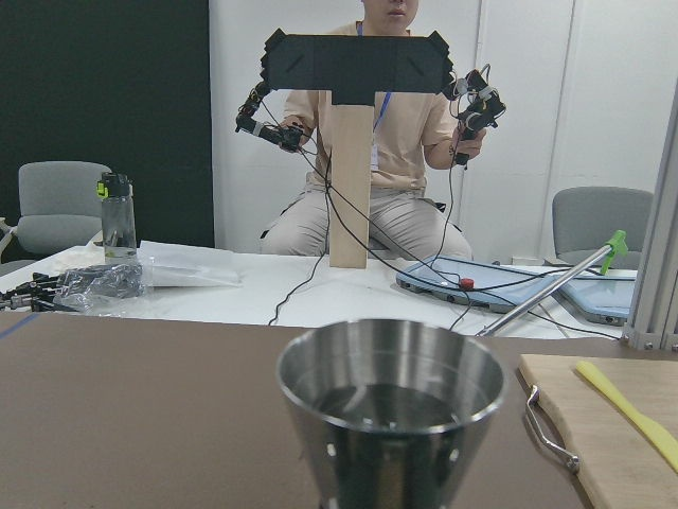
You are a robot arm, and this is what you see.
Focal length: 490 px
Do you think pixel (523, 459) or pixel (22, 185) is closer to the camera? pixel (523, 459)
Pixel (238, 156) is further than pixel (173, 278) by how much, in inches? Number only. 56.1
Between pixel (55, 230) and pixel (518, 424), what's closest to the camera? pixel (518, 424)
